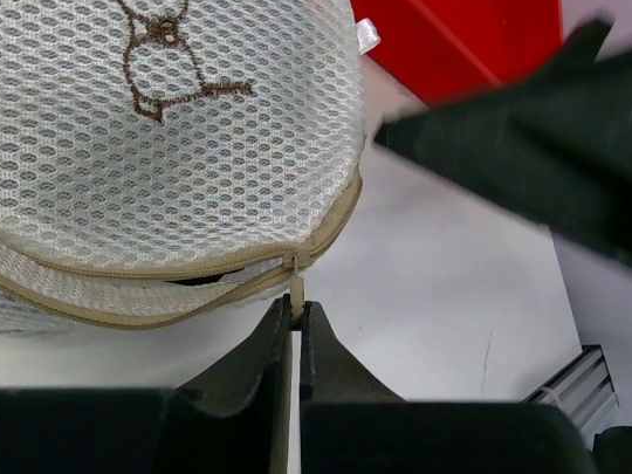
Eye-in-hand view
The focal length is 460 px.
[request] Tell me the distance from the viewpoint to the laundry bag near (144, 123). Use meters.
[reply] Approx. 0.136 m.
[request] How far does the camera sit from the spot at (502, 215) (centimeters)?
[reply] Approx. 55.2 cm.
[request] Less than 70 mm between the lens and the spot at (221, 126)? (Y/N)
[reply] N.
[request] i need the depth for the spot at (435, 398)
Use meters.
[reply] Approx. 0.406 m.
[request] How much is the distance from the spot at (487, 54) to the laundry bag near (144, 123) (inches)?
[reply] Approx. 23.3 in.
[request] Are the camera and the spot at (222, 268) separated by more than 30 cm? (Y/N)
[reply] N.
